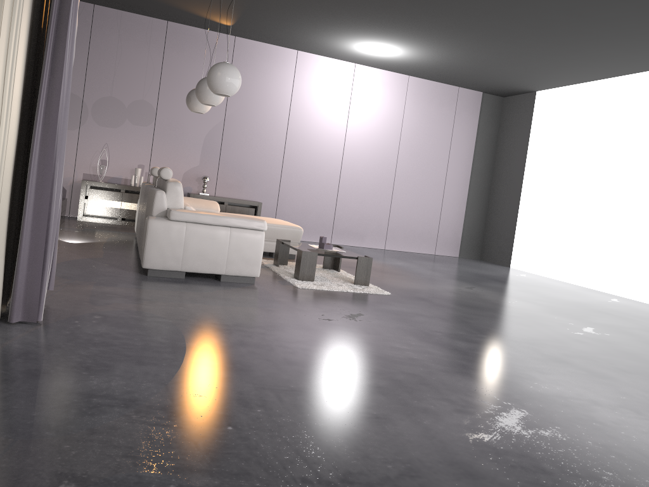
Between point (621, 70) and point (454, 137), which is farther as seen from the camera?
point (454, 137)

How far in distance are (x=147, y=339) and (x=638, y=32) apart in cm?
600

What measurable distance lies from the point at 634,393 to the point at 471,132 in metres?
7.58

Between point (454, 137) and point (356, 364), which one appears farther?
point (454, 137)

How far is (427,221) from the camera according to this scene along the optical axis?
991 cm

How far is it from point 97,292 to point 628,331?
13.9ft

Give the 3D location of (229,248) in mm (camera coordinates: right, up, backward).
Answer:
(-759, -260, -4495)

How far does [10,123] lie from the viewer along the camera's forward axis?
100 inches

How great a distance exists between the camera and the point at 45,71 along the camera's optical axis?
2605 mm

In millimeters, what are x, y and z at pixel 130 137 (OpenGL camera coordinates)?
(-2811, 1138, -8149)

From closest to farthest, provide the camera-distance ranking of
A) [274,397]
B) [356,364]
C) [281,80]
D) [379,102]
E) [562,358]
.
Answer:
[274,397] → [356,364] → [562,358] → [281,80] → [379,102]

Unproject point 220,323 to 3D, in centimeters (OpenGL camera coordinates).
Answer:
(-60, -62, -323)

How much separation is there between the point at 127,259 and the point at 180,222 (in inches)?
37.8

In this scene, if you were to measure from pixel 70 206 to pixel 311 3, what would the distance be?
441 cm

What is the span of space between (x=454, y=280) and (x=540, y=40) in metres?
3.08

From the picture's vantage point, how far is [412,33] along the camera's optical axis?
718 cm

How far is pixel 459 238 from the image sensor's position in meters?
10.2

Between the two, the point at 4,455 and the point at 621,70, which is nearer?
the point at 4,455

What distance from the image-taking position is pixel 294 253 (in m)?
6.61

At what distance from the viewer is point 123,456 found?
1592 mm

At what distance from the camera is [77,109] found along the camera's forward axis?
7882 millimetres

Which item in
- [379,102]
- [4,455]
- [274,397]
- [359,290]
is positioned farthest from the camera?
[379,102]

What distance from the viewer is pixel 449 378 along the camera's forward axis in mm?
2754
